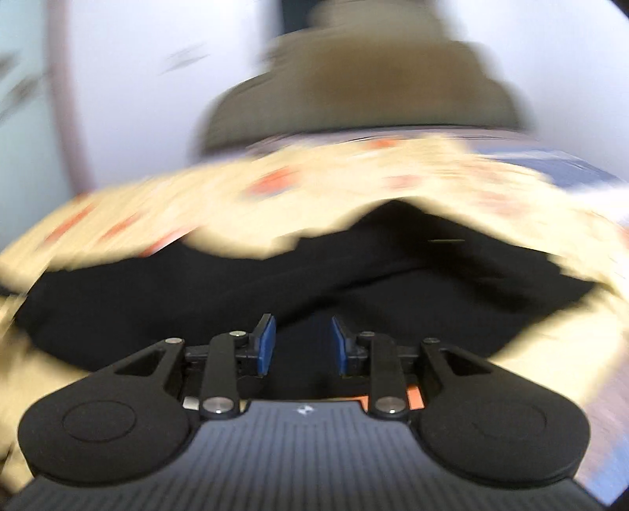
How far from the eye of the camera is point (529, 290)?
0.699 feet

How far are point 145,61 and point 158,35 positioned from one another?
158 millimetres

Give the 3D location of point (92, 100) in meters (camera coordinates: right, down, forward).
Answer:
(-1.212, -0.870, 1.144)

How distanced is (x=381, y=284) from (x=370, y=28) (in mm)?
1487

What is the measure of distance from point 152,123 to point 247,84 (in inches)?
21.34

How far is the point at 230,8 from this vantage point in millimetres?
1062

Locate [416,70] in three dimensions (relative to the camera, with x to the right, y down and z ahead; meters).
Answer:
(0.577, -0.984, 1.269)

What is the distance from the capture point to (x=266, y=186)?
59.7 cm

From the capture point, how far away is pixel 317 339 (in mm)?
231

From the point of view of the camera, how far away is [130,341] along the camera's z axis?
24.5 centimetres

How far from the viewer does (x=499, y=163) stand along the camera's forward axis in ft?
2.119

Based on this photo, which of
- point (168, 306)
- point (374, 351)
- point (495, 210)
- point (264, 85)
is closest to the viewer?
point (374, 351)

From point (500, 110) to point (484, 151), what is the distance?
91.3cm

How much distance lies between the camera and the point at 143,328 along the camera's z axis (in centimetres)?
25.8

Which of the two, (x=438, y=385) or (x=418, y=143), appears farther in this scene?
(x=418, y=143)

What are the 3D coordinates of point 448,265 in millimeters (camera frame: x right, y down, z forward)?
(142, 9, 276)

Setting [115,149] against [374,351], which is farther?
[115,149]

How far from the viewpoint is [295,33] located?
113.2cm

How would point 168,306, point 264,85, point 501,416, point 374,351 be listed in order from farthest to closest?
point 264,85 > point 168,306 > point 374,351 > point 501,416

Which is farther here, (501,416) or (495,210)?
(495,210)

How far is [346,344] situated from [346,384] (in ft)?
0.324

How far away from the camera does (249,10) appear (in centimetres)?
108.5

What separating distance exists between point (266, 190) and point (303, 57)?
103.8cm
